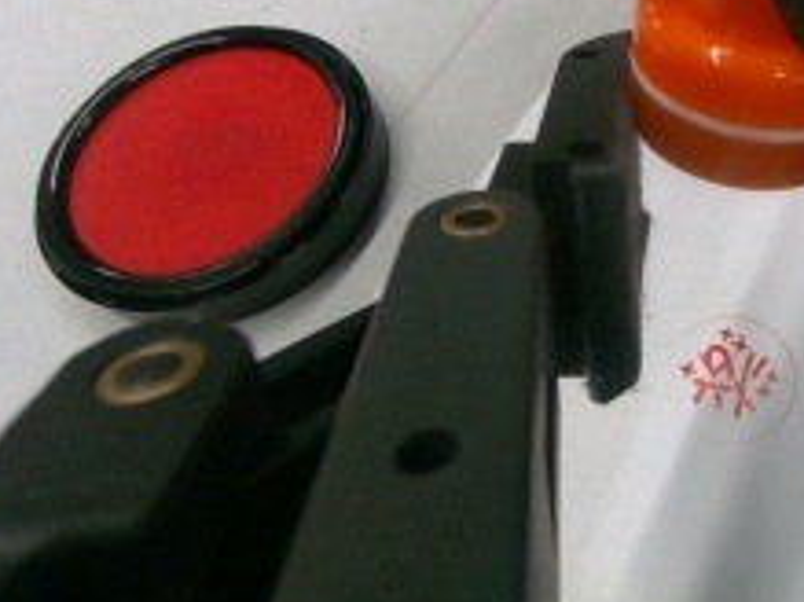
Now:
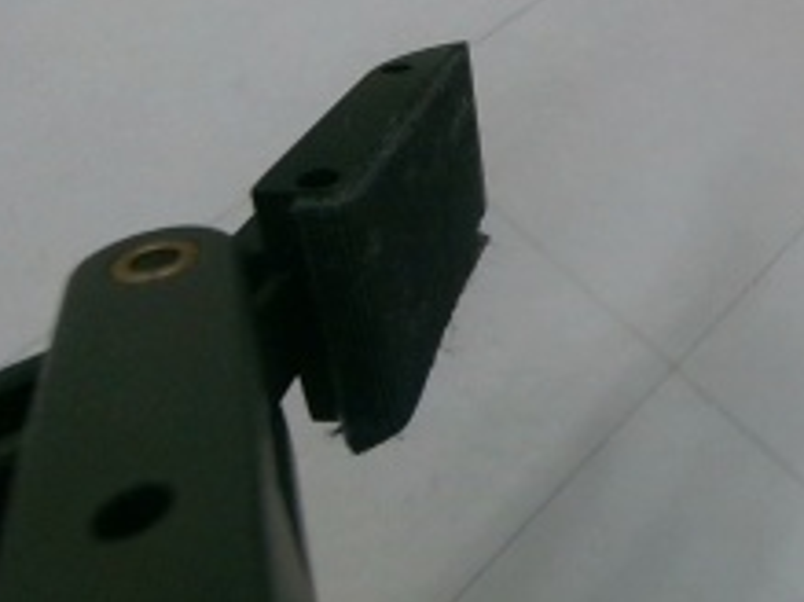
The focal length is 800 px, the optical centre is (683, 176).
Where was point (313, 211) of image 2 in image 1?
on the gripper
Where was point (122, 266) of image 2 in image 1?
on the gripper
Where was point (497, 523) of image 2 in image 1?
out of view
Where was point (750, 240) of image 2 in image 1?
out of view
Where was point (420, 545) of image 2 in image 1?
out of view
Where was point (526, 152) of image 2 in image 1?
out of view
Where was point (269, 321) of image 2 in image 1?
on the gripper
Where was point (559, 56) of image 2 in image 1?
out of view
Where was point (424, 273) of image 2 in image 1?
on the gripper
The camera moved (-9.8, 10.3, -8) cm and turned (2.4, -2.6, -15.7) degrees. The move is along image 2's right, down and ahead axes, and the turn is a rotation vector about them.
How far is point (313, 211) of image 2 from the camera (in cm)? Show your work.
Same point in image 1: it moves with the camera, so can't triangulate
Depth by eye ≈ 6.9 cm
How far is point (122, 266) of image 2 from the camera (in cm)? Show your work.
Same point in image 1: it moves with the camera, so can't triangulate
Depth by eye ≈ 6.9 cm
